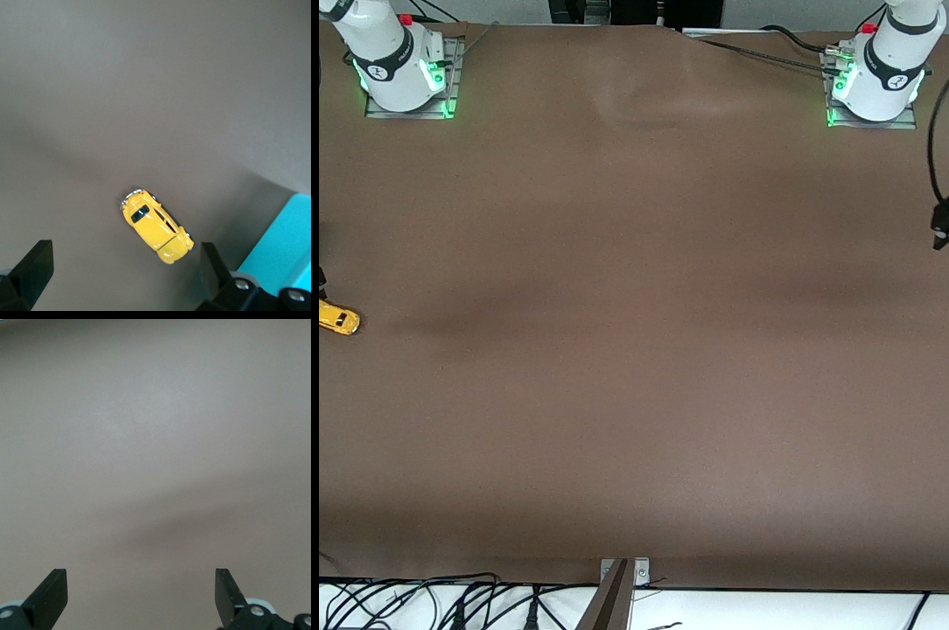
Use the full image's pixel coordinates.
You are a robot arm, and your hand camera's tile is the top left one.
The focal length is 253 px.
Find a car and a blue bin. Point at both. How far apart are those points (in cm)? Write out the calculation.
Car: at (157, 227), depth ≈ 30.8 cm
Blue bin: at (309, 246), depth ≈ 23.6 cm
Difference in the image plane ≈ 14.2 cm
Depth difference = 30.8 - 23.6 = 7.2 cm
Straight-line distance = sqrt(difference in the image plane^2 + depth difference^2) = sqrt(14.2^2 + 7.2^2) = 15.9 cm
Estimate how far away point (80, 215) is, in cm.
34.2
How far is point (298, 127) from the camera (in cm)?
32.3
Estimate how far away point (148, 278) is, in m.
0.353
